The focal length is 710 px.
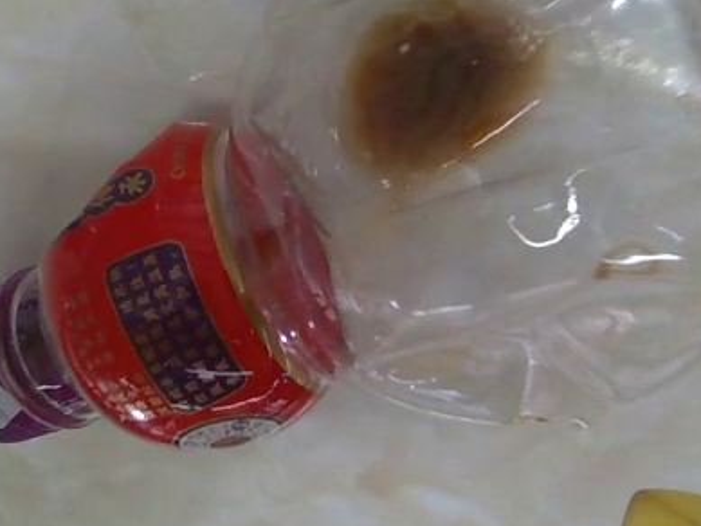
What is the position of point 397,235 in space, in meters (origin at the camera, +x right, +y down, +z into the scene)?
(0.009, -0.006, 0.146)

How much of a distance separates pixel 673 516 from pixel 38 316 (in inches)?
3.97

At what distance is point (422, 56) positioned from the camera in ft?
0.444

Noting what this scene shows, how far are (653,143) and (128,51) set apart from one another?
0.105 meters

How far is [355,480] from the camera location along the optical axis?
18.2 centimetres

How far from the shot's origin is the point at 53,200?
14.4 centimetres

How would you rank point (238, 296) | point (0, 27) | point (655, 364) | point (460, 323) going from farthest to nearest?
point (655, 364), point (460, 323), point (0, 27), point (238, 296)

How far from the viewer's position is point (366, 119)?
5.42 inches

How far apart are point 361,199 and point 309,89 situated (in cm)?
2.4

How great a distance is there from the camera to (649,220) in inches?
6.03

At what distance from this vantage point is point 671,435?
18.5 centimetres

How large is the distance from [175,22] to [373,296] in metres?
0.067

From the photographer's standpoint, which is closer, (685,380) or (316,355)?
(316,355)

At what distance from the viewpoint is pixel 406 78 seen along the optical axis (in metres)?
0.136

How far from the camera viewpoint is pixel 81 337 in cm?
10.6

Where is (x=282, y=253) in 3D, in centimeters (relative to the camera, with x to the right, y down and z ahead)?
(-1.1, -0.2, 11.3)

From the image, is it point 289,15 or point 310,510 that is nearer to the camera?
point 289,15

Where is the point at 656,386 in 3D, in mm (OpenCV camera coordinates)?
(72, 29, 178)

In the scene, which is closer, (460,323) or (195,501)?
(460,323)

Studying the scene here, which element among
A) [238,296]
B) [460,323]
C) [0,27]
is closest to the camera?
[238,296]

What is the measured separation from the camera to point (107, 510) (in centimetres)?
17.9

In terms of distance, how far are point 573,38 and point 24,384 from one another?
120 millimetres

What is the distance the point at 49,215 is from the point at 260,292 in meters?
0.065
